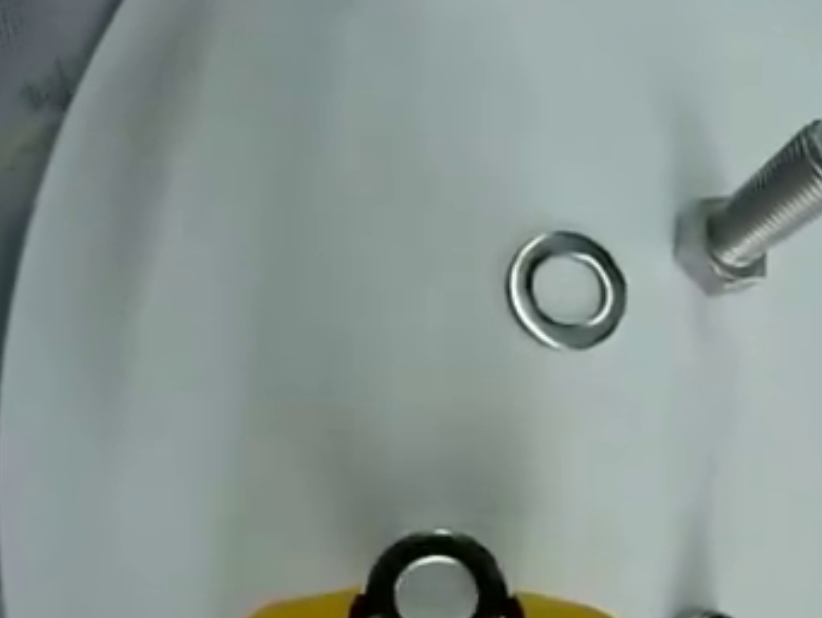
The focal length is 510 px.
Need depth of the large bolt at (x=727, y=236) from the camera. 0.122 m
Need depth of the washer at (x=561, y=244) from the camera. 0.142 m
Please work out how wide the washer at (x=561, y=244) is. 0.034 m
